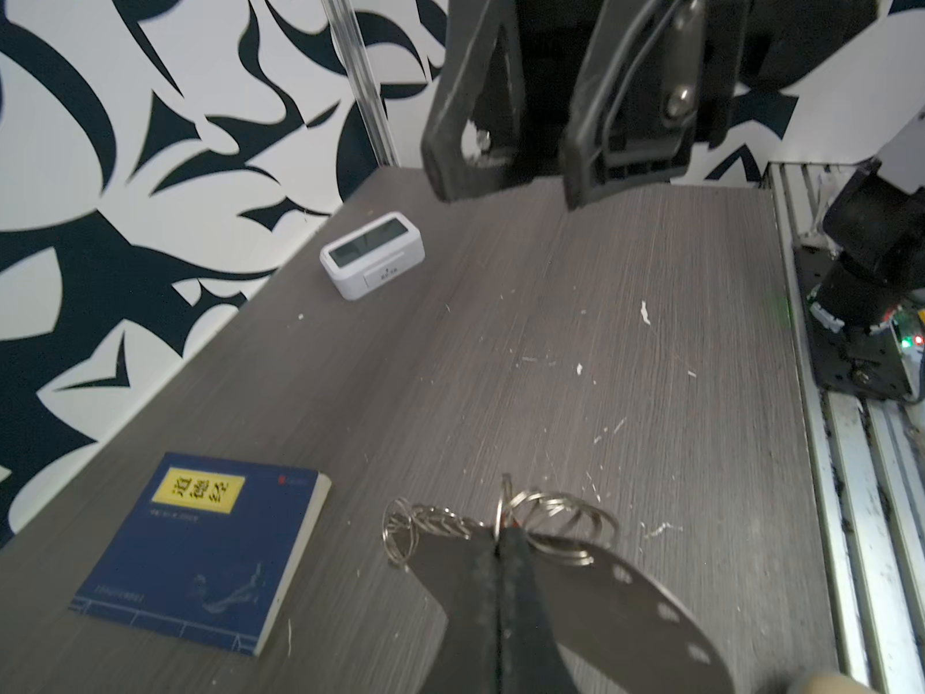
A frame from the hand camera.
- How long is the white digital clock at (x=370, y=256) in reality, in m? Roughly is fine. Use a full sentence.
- The length of the white digital clock at (x=370, y=256) is about 0.13 metres.
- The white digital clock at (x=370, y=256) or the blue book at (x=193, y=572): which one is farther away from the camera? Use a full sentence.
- From the camera's viewpoint, the farther of the white digital clock at (x=370, y=256) and the blue book at (x=193, y=572) is the white digital clock.
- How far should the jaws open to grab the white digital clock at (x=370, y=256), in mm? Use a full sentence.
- Width-wise, the white digital clock at (x=370, y=256) comes in at 85 millimetres.
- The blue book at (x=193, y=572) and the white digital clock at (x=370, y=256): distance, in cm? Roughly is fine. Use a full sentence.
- The vector from the blue book at (x=193, y=572) to the white digital clock at (x=370, y=256) has a length of 36 centimetres.
